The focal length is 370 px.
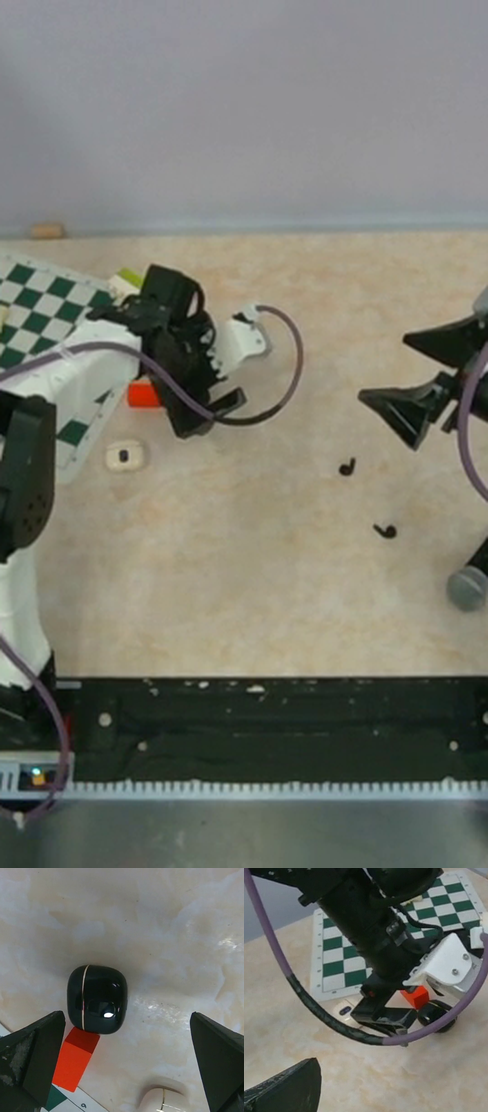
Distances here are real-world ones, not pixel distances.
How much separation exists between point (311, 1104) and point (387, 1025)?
28.3cm

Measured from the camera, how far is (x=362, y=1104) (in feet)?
1.475

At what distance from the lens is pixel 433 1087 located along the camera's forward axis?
1.443 feet

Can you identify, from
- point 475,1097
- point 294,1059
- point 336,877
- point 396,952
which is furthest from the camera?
point 294,1059

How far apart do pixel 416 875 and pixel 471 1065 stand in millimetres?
245

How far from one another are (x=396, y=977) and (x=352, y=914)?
0.254 ft

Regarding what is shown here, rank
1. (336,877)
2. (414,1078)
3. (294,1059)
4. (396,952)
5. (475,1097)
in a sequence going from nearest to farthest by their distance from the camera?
(336,877), (396,952), (475,1097), (414,1078), (294,1059)

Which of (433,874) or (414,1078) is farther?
(414,1078)

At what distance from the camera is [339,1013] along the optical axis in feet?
1.783

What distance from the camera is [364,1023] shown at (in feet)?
1.419

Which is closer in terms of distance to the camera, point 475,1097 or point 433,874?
point 433,874

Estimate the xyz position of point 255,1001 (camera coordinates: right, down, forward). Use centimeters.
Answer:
(-17.6, 2.0, 64.3)

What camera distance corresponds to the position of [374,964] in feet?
1.291

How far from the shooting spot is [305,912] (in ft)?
2.801

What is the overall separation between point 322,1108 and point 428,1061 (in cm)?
14.4

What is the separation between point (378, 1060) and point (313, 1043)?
0.341ft

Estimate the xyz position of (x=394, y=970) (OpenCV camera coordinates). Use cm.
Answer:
(3.1, -2.1, 38.8)

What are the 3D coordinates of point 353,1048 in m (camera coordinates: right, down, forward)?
(-0.015, 0.081, 0.520)

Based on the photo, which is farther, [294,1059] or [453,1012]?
[294,1059]

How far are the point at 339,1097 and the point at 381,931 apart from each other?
219mm

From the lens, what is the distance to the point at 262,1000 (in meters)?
0.642

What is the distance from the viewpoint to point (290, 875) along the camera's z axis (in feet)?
1.053

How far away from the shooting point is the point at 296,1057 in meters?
0.533
